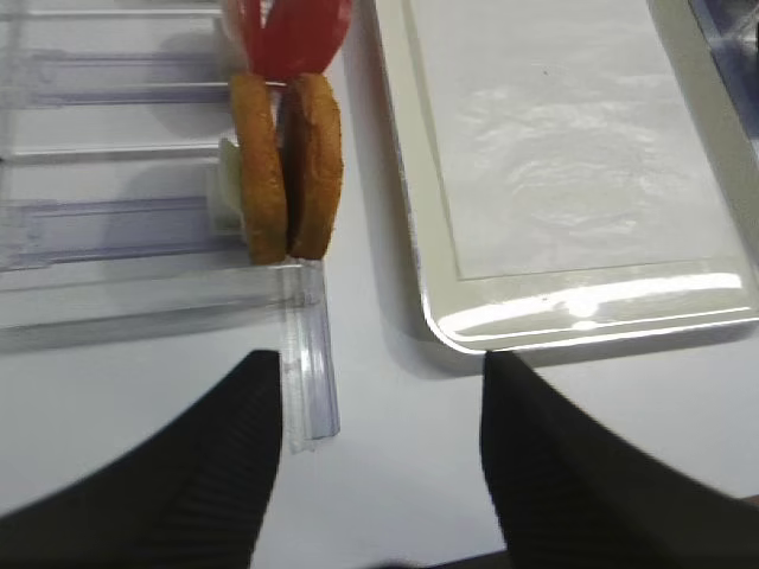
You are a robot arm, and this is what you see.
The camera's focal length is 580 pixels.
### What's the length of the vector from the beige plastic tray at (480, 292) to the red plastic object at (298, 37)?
19.1 centimeters

